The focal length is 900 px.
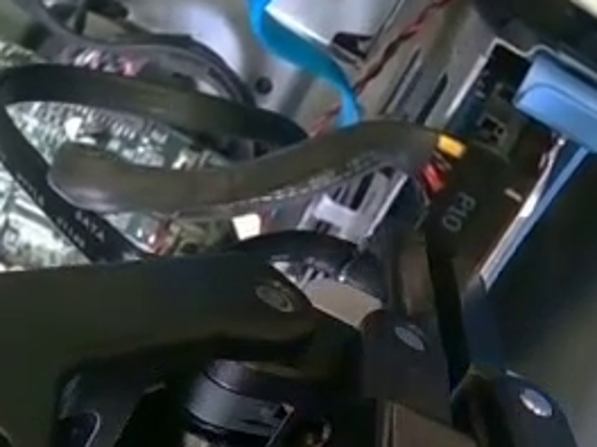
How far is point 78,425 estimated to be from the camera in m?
0.096

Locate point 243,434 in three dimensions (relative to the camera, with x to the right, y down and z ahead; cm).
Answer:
(-0.7, 2.6, 11.1)

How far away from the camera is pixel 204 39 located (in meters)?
0.298

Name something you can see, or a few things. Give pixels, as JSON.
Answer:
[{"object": "thin black wire", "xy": [191, 188]}]

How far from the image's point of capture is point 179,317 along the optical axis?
102mm

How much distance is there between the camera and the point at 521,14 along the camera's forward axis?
152mm

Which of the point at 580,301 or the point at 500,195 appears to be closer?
the point at 500,195

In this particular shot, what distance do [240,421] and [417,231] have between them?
0.065 m

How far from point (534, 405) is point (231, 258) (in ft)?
0.155

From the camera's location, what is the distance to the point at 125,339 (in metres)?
0.094

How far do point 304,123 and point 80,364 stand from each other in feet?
0.733

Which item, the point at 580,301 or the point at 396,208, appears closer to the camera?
the point at 396,208

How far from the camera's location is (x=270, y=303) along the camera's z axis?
0.372ft

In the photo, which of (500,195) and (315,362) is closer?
(315,362)

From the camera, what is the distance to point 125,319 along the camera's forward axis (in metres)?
0.097

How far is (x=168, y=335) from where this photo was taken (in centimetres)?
9.8

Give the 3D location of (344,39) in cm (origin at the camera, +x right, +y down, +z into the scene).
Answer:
(1.1, -4.1, 20.6)
